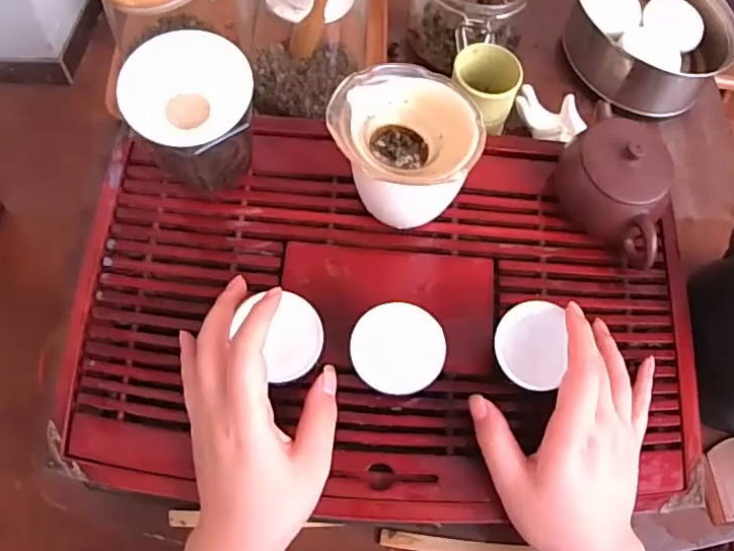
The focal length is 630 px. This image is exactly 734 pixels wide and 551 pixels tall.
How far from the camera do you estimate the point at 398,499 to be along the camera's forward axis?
0.361 metres

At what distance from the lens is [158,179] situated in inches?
17.25

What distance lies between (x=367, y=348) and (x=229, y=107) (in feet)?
0.547

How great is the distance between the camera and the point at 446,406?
388mm

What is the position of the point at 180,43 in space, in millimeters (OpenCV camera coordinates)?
(-123, -145, 368)

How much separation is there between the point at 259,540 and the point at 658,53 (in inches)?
19.31

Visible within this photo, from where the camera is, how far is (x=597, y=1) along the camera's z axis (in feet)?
1.643

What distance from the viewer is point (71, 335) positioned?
395mm

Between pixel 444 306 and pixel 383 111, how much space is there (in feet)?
0.424

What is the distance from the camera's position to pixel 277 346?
34.4cm

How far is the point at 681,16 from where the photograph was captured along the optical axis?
0.522 metres

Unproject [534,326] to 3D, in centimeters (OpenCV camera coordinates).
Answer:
(9.8, 3.1, 36.0)

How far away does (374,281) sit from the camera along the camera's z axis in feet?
1.341

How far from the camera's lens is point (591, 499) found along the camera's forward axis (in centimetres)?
31.5

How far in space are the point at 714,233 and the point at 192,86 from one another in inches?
17.54

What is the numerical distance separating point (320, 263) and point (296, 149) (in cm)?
10.1

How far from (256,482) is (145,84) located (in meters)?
0.243

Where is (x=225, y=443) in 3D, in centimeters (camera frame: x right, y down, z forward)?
(-7.5, 8.9, 31.4)
